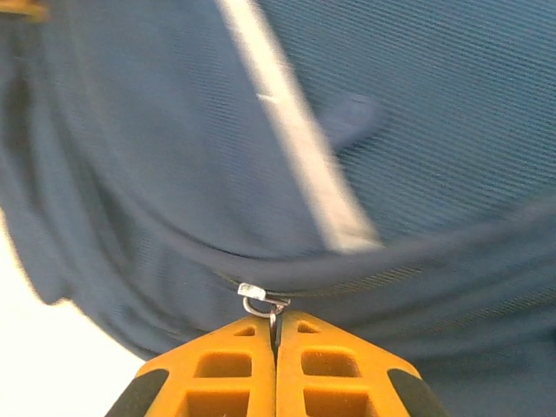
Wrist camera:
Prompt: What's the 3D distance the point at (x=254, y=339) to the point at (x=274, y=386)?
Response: 0.017 meters.

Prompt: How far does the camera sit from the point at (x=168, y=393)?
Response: 0.057 meters.

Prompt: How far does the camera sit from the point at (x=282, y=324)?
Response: 0.083 meters.

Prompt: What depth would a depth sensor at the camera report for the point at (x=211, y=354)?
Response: 0.071 meters.

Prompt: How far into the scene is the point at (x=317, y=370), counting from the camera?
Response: 0.074 meters.

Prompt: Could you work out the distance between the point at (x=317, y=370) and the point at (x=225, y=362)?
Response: 0.020 meters.

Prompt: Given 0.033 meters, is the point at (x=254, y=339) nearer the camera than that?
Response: No.

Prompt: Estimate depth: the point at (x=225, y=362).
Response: 0.073 meters.

